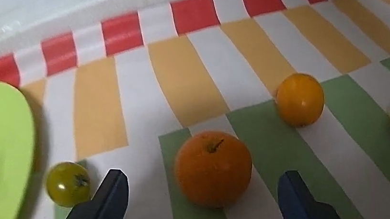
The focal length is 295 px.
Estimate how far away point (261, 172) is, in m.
0.17
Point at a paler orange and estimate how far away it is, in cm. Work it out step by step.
Location: (300, 99)
Opposite edges: (292, 73), (307, 125)
Apparent span = √((307 − 292)² + (125 − 73)²) = 54 px
True span ≈ 3.4 cm
Depth = focal length × true span ÷ apparent span = 295 × 3.4 ÷ 54 = 18.6 cm
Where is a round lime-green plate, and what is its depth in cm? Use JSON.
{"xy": [5, 110], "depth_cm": 20.2}
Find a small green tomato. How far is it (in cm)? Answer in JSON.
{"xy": [68, 182], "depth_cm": 14.5}
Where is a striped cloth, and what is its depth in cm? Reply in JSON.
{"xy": [302, 42], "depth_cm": 25.0}
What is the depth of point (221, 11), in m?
0.29
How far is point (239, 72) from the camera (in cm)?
22.9
